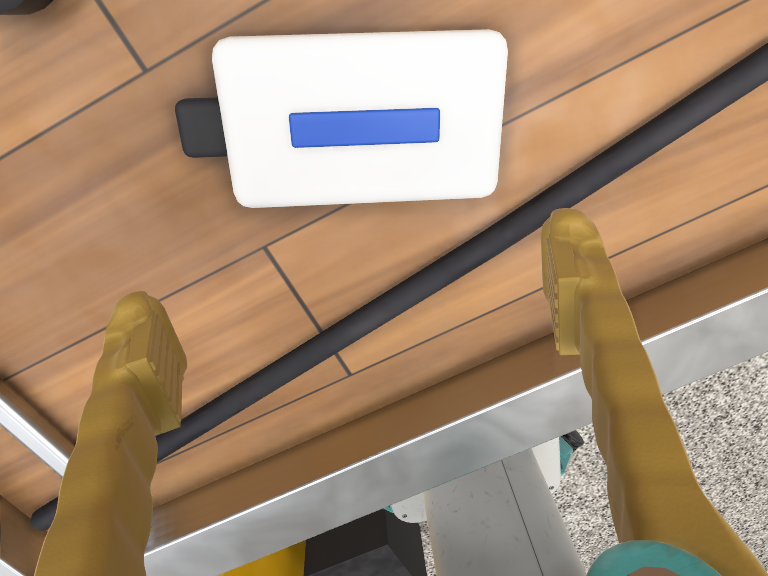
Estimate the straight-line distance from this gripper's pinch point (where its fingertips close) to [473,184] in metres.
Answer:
0.086

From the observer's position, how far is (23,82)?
0.215 meters

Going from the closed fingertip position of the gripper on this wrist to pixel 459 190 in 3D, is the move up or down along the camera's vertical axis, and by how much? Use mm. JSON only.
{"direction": "up", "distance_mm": 45}

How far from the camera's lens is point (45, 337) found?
27.0cm

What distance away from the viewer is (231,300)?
0.879 ft

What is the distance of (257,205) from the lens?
0.230 metres

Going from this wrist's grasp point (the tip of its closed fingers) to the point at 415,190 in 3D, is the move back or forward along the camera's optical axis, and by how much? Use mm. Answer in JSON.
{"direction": "forward", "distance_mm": 53}

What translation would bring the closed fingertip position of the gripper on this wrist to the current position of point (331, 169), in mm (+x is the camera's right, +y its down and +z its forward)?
(-13, -52, 46)

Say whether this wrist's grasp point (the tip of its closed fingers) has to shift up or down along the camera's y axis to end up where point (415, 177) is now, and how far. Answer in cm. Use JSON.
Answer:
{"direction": "up", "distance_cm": 5.0}

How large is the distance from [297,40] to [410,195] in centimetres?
7.7

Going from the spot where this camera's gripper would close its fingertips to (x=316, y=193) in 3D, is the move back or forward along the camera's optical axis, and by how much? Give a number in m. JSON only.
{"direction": "forward", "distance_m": 0.050}

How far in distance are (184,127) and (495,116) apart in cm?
13.0

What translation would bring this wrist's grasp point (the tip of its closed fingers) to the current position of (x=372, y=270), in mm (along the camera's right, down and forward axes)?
(3, -10, 89)

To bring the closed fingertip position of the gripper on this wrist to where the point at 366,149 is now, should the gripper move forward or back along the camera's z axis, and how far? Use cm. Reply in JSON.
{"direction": "forward", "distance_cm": 4.3}

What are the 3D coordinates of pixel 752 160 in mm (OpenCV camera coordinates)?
(180, -62, 253)

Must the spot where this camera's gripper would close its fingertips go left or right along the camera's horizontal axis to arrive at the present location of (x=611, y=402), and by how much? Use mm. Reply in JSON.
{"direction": "right", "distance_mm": 53}

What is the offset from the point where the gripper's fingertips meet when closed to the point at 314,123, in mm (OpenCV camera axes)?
(-19, -68, 34)

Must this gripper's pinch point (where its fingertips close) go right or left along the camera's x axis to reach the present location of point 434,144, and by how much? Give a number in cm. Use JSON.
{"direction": "right", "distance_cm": 3.1}

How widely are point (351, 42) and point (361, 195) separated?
0.201 ft

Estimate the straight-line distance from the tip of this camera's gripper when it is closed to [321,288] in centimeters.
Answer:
9.5
